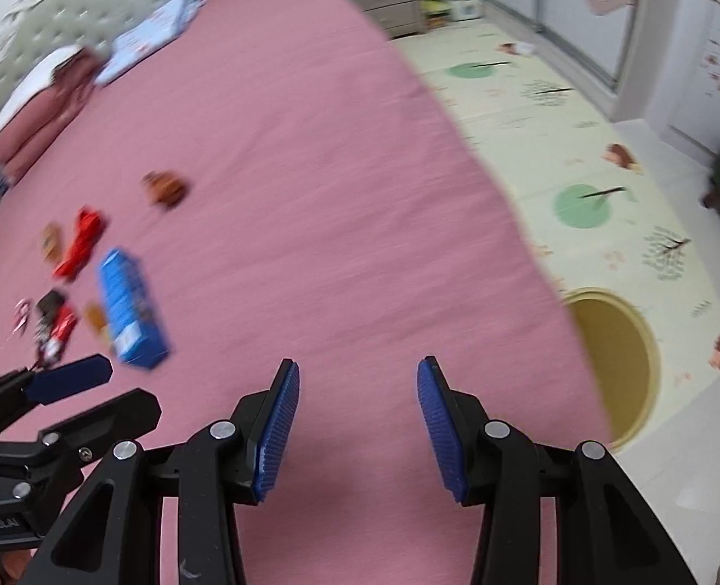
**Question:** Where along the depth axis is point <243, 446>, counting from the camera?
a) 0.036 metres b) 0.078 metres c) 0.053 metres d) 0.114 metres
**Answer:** b

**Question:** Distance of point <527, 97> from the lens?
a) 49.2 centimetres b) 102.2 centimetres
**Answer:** b

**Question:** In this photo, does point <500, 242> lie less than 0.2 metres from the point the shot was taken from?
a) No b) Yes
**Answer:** a

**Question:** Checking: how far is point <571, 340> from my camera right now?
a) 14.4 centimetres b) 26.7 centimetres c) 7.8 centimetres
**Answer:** b

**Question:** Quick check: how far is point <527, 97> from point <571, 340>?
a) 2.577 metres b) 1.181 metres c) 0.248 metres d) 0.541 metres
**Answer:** b

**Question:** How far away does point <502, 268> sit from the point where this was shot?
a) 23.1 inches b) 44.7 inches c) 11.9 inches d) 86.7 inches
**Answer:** c

